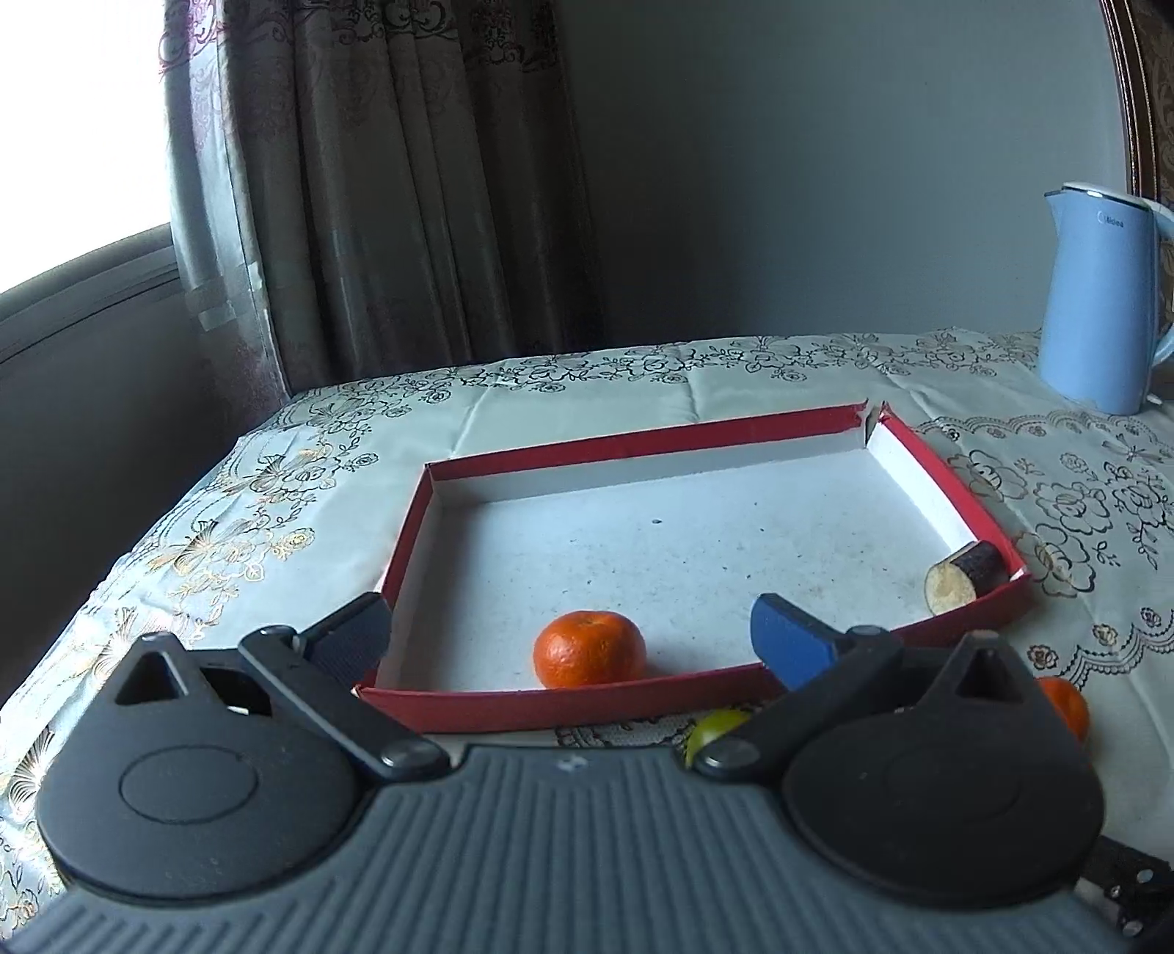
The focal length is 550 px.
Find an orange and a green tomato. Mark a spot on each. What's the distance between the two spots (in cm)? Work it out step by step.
Orange: at (588, 647), depth ≈ 20.2 cm
Green tomato: at (711, 720), depth ≈ 17.5 cm
Difference in the image plane ≈ 4.8 cm
Depth difference = 20.2 - 17.5 = 2.7 cm
Distance = √(difference in the image plane² + depth difference²) = √(4.8² + 2.7²) = 5.5 cm
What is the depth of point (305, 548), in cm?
34.5
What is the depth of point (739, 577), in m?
0.273
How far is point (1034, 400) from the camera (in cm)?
38.9
